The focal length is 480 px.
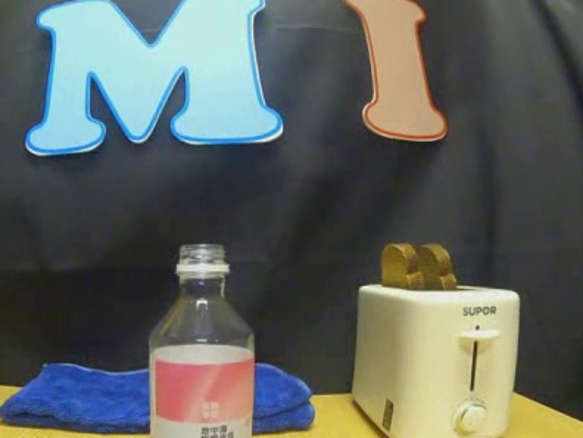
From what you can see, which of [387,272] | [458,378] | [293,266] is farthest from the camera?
[293,266]

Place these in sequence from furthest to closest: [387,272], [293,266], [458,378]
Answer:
[293,266]
[387,272]
[458,378]

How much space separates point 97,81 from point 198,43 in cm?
16.5

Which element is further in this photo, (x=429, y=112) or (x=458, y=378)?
(x=429, y=112)

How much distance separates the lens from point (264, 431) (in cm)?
44.3

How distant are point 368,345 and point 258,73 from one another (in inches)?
17.82

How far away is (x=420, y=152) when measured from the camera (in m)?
0.70

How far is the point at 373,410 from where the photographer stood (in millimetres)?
467

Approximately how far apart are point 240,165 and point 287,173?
0.07 meters

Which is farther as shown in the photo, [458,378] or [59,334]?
[59,334]

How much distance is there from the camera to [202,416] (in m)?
0.22

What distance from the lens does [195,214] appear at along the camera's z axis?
0.62m

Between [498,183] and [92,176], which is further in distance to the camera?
[498,183]

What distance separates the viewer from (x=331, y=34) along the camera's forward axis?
0.71 metres

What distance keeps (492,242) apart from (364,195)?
227 millimetres

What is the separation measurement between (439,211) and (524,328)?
0.838 ft

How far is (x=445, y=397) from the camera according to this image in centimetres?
38.4

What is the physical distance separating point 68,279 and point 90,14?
48.7 cm

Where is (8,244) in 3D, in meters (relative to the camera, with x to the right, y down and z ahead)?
(-0.398, 0.031, 0.576)

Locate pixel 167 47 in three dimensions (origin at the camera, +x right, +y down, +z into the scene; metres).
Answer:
(-0.169, -0.300, 0.656)

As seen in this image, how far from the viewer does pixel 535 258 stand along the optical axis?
70.2cm

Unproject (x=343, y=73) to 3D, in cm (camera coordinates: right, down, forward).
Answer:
(9.1, -25.4, 69.6)

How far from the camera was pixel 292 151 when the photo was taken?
0.66m
